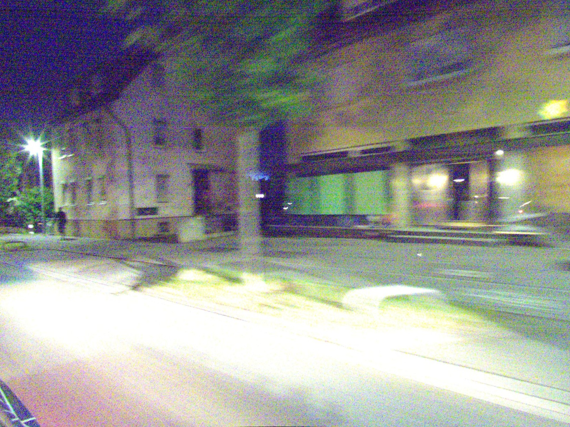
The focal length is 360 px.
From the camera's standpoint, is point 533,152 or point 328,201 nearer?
point 533,152

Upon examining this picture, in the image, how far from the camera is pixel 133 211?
18516 millimetres

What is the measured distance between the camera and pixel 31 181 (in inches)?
1587

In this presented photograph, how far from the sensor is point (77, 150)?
68.4ft

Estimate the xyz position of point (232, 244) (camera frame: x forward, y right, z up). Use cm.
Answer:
(1380, -205, -118)

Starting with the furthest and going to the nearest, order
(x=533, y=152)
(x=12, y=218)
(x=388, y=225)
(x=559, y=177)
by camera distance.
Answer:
(x=12, y=218), (x=388, y=225), (x=533, y=152), (x=559, y=177)

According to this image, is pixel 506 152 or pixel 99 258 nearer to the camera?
pixel 506 152

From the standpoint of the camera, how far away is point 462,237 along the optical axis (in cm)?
1019

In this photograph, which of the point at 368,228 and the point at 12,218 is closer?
the point at 368,228

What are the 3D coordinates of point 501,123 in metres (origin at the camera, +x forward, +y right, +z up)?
(9.99, 6.06, 2.44)

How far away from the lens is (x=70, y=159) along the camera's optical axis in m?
21.6

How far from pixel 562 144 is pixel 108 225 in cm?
1877

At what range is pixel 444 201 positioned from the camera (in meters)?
12.3

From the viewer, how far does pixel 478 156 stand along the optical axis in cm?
1099

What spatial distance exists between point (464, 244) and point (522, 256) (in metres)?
2.05

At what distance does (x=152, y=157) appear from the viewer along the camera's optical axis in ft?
63.5

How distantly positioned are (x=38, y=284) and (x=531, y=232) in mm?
12056

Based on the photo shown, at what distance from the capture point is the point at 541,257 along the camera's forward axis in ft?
25.6

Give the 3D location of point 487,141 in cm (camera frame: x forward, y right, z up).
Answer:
(973, 551, 190)

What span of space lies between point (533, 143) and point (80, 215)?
22.0 m

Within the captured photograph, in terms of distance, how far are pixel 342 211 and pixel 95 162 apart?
14.3 metres

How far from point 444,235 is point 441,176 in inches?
105

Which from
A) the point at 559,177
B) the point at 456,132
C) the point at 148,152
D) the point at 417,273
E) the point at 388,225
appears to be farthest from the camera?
the point at 148,152
